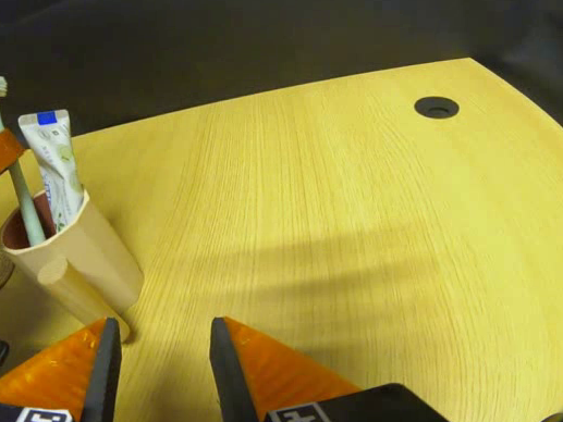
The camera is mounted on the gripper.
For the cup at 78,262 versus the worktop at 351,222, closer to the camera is the cup.
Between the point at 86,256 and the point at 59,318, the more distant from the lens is the point at 59,318.
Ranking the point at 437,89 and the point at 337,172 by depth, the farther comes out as the point at 437,89.
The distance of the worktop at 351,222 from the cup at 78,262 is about 19.7 cm.
